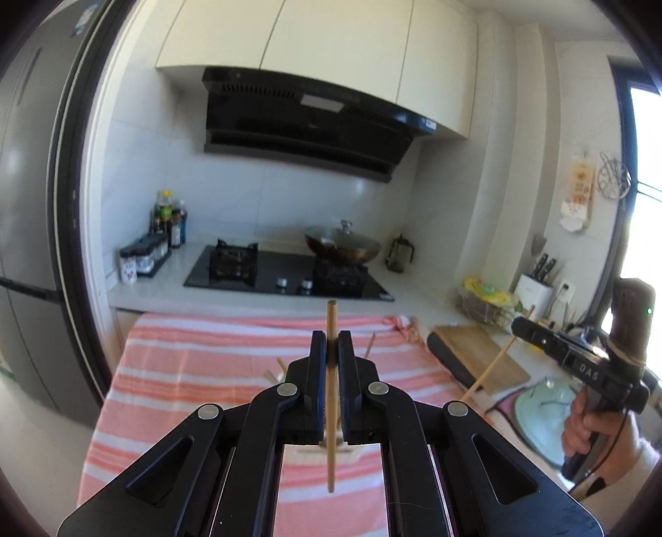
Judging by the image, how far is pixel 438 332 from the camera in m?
0.73

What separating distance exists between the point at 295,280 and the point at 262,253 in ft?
0.97

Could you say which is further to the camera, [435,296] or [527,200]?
[435,296]

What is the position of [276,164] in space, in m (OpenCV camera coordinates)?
(-0.242, -0.505, 1.090)

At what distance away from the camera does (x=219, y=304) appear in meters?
0.68

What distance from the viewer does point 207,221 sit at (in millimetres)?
1102

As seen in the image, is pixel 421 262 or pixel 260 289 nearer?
pixel 260 289

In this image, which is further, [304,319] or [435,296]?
[435,296]

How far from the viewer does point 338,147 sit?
39.50 inches

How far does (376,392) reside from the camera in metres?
0.08

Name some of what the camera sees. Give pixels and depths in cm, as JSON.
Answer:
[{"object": "striped cloth", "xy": [198, 371], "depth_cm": 48.5}]

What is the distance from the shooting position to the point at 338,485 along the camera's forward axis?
12.49 inches

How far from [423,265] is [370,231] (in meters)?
0.34

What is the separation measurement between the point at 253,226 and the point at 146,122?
2.309 feet

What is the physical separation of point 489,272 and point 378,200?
0.66m

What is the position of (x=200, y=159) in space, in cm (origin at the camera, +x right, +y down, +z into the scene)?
(-58.3, -52.1, 98.2)

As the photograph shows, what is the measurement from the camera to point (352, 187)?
4.014 ft

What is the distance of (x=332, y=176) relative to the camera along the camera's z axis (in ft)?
3.87
